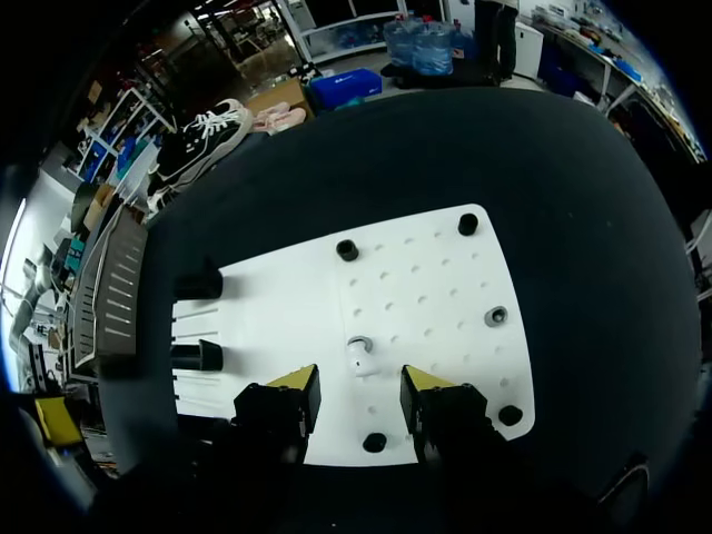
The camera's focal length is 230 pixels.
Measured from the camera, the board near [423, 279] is 6 inches away.
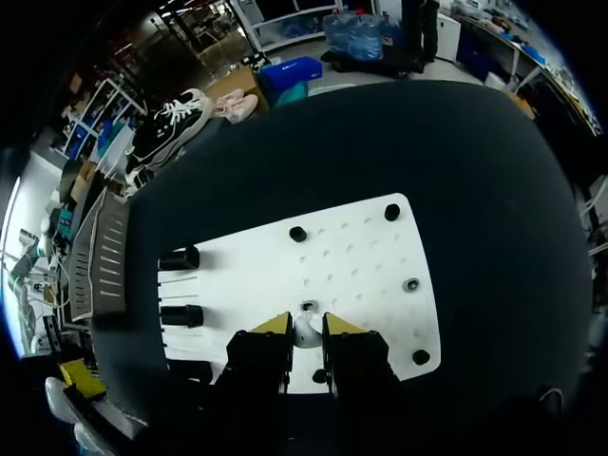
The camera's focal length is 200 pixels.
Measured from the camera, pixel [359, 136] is 8 inches away.
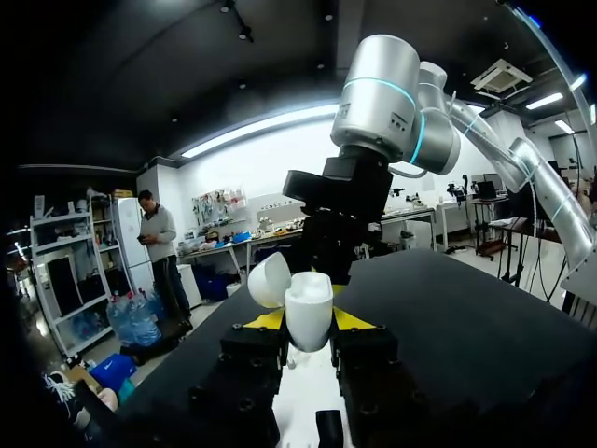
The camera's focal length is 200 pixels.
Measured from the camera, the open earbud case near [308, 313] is 4 inches away.
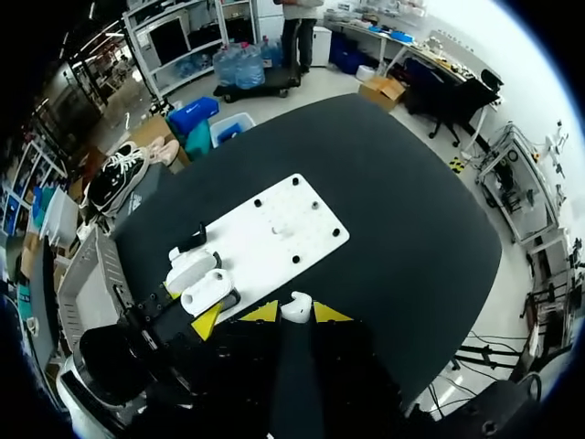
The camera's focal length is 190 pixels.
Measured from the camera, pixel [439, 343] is 10 inches away.
